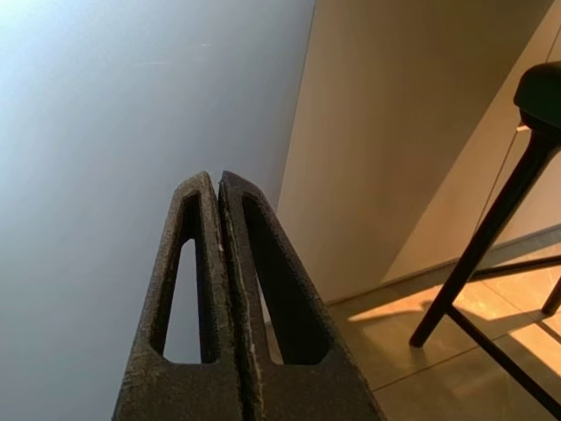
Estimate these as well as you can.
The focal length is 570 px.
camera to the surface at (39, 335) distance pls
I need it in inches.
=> Around 27.6 in.
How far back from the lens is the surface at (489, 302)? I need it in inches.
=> Around 58.5 in.
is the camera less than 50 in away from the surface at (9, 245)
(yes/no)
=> Yes.
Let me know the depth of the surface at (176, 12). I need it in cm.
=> Around 59.1 cm.
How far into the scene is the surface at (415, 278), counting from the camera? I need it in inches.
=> Around 55.7 in.
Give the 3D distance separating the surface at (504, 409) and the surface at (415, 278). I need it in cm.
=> Around 32.8 cm.
